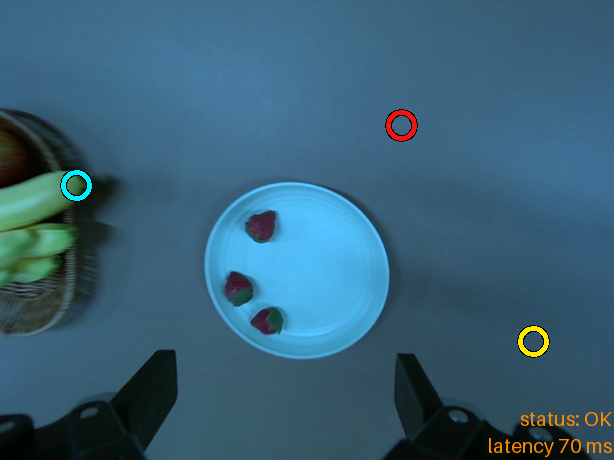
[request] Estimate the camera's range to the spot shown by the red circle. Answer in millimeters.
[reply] approximately 366 millimetres
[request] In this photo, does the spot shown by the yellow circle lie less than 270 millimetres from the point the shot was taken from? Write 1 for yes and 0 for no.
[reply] 0
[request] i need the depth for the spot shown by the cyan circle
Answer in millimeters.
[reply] approximately 378 millimetres
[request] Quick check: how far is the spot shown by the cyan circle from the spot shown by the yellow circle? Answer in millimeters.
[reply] approximately 510 millimetres
